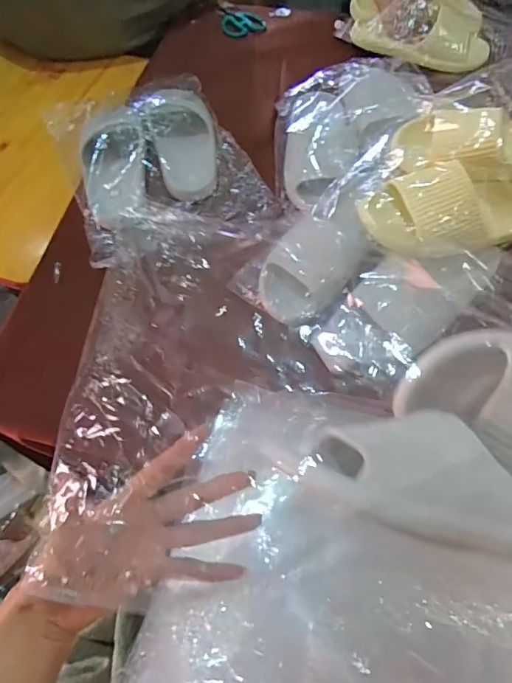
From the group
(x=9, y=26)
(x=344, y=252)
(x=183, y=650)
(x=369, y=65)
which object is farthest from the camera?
(x=9, y=26)

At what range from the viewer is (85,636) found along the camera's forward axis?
646 millimetres

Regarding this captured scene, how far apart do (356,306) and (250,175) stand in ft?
1.006

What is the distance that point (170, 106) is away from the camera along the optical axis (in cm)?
76.9

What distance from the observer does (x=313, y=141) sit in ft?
2.408

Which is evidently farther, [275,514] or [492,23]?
[492,23]

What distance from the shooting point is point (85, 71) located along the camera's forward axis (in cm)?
108.3

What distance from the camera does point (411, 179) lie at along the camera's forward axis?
612 millimetres

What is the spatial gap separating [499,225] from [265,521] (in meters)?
0.478

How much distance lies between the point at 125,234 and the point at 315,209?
0.262 m

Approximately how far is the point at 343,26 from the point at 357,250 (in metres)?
0.611

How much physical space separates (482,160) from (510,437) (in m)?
0.402

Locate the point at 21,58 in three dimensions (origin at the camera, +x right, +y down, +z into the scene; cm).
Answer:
(-53.8, -65.0, 110.4)

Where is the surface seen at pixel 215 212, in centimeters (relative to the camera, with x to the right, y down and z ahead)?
(-6.0, -19.3, 71.6)

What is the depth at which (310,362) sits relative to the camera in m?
0.577

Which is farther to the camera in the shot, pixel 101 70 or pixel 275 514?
pixel 101 70

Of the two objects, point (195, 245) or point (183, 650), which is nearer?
point (183, 650)

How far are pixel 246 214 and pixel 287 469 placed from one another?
0.390 m

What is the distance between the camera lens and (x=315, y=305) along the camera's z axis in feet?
2.013

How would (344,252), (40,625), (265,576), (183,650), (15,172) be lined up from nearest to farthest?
(40,625)
(183,650)
(265,576)
(344,252)
(15,172)

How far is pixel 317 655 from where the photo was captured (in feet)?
1.364

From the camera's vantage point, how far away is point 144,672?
15.30 inches

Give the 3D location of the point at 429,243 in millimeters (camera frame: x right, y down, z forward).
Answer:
(215, -121, 595)
